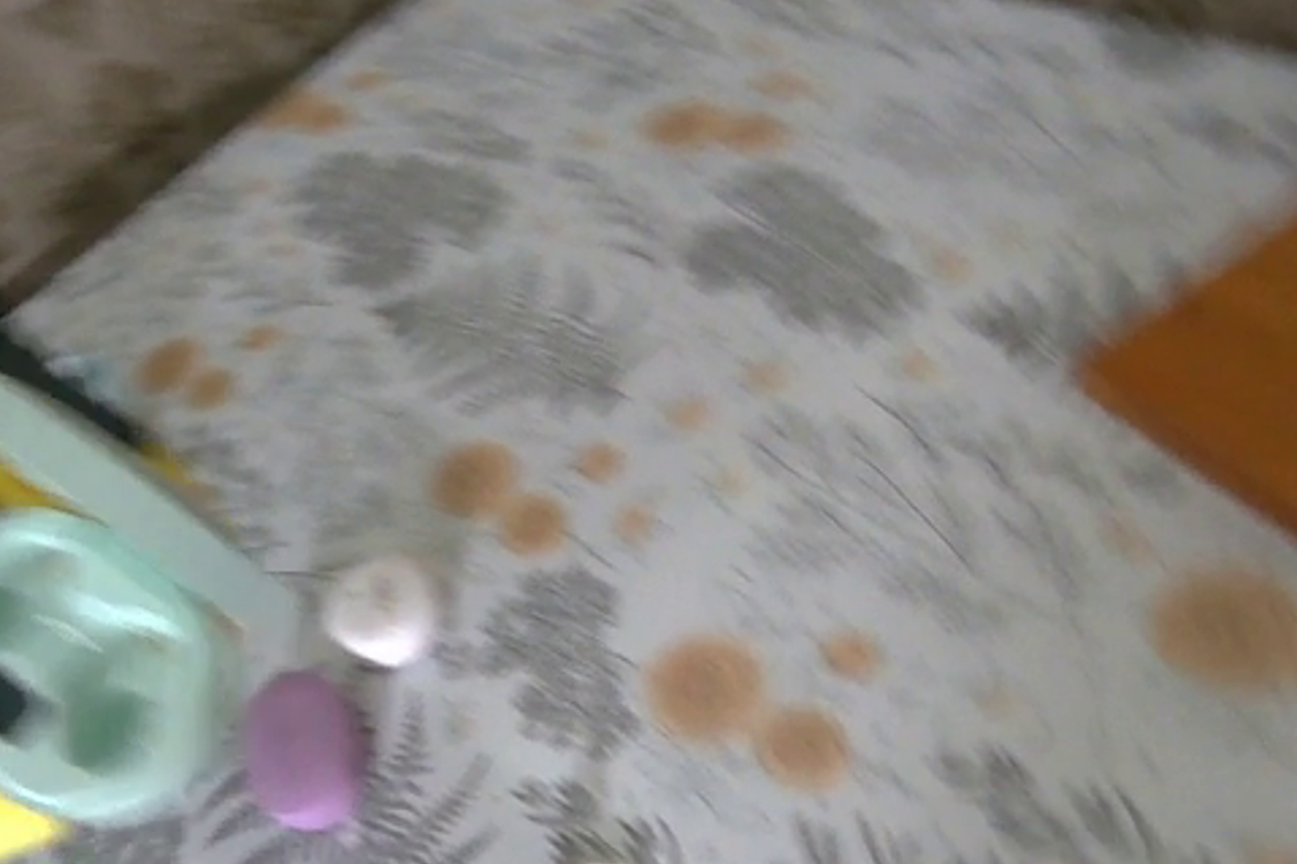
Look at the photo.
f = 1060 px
(1) Which side edge of the image, right or left, would the whitish earbud @ x=377, y=608 reach first if pushed sideways along the shortest route out?
Solution: left
(2) Which half of the picture would contain the part of the case @ x=58, y=664, right or left, after a flip that keeps the left and right edges where they are?
Solution: left
(3) Which way should the camera turn, right or left, for the purple earbud @ x=301, y=748 to still be visible after whatever is at the centre of the current view has left the frame?
Solution: left
